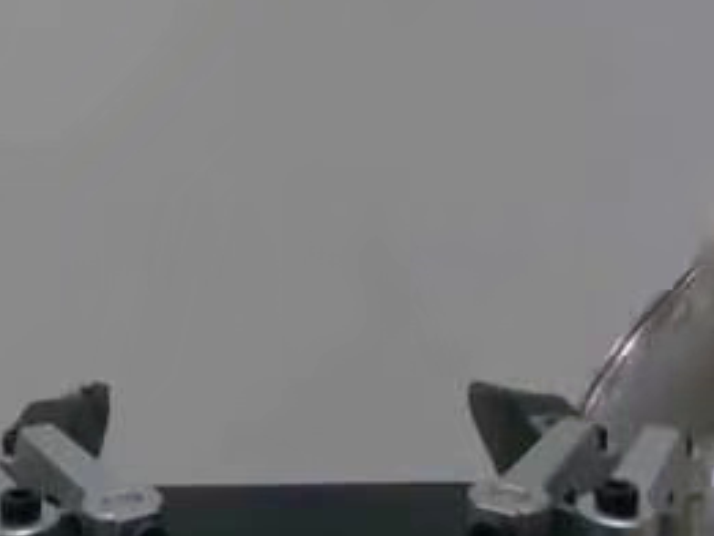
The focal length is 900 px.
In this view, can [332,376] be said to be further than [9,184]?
Yes

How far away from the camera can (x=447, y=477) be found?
1.992ft

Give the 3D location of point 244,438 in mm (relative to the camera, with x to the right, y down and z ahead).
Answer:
(-74, 109, 584)

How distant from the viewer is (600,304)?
0.613 m

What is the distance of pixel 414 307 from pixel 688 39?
0.833 ft

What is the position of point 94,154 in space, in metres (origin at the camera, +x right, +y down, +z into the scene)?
(-0.166, -0.071, 0.550)

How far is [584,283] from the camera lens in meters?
0.611

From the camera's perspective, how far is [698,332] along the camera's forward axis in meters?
0.427

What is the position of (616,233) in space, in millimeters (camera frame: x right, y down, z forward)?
(167, -24, 613)

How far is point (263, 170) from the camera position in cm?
57.0

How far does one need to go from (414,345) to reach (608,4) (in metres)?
0.258

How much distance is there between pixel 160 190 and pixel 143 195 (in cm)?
1.1

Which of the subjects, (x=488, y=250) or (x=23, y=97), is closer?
(x=23, y=97)

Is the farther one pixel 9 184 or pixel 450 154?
pixel 450 154

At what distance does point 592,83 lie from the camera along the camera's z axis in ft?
1.983

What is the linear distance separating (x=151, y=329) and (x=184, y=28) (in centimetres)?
19.2

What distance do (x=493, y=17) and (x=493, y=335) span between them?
0.206 m

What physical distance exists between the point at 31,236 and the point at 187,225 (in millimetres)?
99

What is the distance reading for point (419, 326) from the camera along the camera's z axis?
1.963 feet

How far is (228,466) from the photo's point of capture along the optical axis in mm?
585

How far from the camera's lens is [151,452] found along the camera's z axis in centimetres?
57.4
